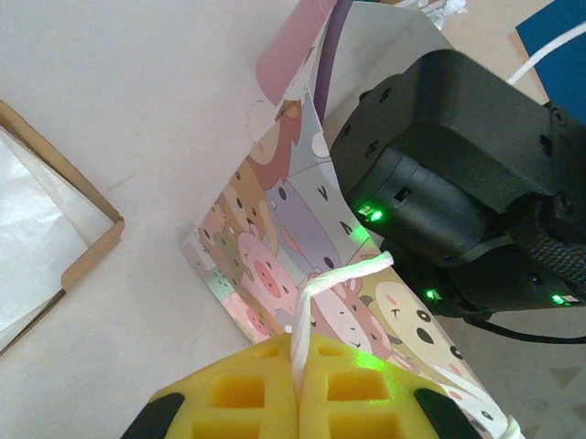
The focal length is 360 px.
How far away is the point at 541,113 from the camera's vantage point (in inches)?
4.84

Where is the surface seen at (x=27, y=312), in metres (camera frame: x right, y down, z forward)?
(-0.194, 0.068, 0.260)

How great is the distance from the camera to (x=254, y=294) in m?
0.26

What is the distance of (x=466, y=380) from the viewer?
0.15 m

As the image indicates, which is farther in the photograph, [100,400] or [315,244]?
[100,400]

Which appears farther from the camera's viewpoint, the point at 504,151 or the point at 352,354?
the point at 504,151

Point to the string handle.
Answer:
(348, 273)

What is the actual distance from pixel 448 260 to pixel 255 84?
1.261 feet

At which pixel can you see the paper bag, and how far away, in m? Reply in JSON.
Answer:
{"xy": [275, 238], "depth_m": 0.187}

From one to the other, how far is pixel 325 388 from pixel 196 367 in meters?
0.30

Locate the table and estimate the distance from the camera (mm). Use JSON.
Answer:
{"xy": [137, 110], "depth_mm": 367}

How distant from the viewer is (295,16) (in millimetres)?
386

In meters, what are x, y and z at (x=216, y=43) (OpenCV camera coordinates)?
(-0.095, -0.217, 0.441)

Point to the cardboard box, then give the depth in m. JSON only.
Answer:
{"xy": [92, 258], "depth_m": 0.268}

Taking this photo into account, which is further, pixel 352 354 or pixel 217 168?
pixel 217 168

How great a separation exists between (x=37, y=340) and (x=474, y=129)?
0.33 m

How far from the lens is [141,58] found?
1.262 feet

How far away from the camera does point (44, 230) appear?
0.920ft

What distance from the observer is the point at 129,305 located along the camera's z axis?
1.042 ft

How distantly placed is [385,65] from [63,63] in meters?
0.31

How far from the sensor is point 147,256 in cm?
33.6
